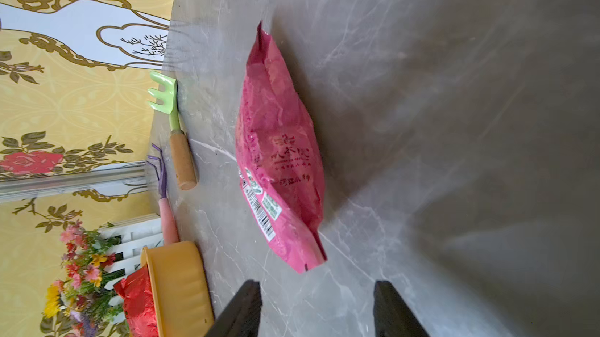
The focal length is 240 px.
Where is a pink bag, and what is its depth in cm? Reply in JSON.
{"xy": [279, 159], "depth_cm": 11.2}
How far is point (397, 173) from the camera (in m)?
0.11
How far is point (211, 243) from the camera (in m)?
0.33
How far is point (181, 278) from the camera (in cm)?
33.3
